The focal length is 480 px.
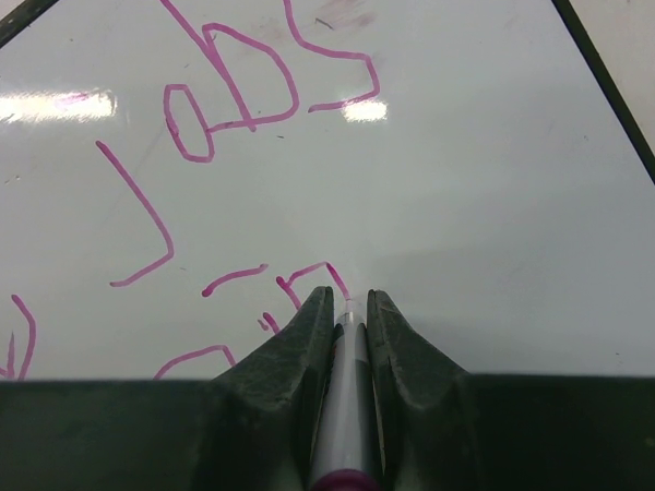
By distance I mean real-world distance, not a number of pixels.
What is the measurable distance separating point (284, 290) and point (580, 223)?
12.3 cm

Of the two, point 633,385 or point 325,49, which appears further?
point 325,49

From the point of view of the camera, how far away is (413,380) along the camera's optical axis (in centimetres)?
7.6

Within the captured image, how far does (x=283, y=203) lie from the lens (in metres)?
0.175

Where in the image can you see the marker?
(345,406)

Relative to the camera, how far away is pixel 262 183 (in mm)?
173

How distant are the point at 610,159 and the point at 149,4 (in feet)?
0.590

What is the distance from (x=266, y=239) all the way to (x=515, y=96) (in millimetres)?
108

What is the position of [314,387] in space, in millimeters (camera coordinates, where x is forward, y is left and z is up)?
(84, 2, -25)

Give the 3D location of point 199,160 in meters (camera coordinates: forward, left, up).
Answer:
(0.170, 0.045, 0.030)

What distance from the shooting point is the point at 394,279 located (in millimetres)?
186

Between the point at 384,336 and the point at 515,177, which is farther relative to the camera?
the point at 515,177

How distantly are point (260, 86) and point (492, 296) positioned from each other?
121 mm

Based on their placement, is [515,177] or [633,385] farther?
[515,177]

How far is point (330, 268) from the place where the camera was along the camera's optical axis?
7.18 inches

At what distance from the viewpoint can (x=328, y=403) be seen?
0.317 ft

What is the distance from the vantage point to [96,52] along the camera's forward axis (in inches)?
6.28

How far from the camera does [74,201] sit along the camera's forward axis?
170 mm
